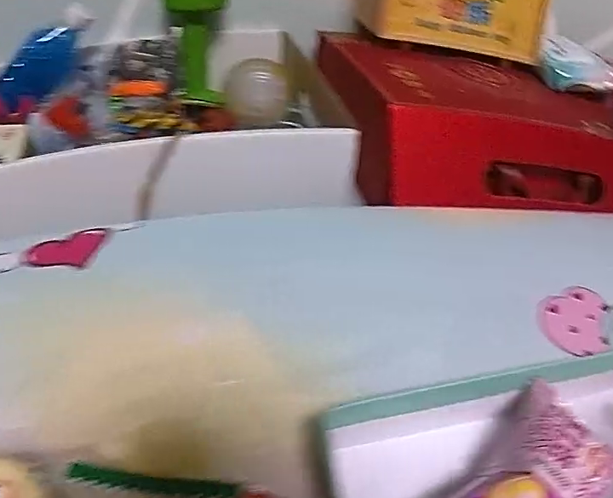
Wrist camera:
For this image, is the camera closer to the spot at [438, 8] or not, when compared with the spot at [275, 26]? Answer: yes
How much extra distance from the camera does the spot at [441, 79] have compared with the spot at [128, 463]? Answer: 29.9 cm
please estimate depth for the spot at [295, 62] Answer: 57.9 cm
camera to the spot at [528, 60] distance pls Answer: 57.7 cm
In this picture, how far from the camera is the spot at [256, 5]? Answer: 60.0 cm
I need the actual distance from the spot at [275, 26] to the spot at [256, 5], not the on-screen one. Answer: 3.6 cm
